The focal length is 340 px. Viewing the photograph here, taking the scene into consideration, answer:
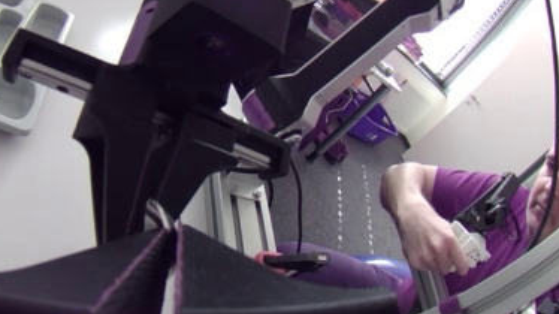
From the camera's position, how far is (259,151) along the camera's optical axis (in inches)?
7.58

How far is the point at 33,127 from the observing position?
13.07 inches

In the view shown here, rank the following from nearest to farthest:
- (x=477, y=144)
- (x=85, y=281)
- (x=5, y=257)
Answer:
1. (x=85, y=281)
2. (x=5, y=257)
3. (x=477, y=144)

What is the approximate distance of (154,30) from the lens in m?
0.124

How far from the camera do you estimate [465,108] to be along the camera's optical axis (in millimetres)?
3137

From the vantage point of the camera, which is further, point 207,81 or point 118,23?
point 118,23

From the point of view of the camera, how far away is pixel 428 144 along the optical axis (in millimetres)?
3423

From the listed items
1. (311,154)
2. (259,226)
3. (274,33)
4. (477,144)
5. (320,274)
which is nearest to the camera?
(274,33)

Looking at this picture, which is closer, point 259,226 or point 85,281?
point 85,281

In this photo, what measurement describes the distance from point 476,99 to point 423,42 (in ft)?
2.658

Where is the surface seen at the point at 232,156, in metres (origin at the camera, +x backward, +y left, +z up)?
(-0.168, 0.023, 0.000)

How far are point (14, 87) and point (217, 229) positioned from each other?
1.066 feet

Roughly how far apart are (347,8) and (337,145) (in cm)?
94.5

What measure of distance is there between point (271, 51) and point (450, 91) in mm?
3887

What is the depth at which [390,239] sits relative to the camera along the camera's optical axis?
7.497 feet

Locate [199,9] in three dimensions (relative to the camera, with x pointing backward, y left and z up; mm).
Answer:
(-110, 26, 52)

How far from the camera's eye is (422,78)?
3.261 m

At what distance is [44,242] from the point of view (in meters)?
0.273

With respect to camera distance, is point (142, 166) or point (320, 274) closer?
point (142, 166)

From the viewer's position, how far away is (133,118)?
132 mm

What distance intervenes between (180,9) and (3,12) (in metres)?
0.461

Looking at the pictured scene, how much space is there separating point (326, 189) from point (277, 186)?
0.438m

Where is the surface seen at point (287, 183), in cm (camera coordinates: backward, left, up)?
(-186.8, -4.7, -14.3)
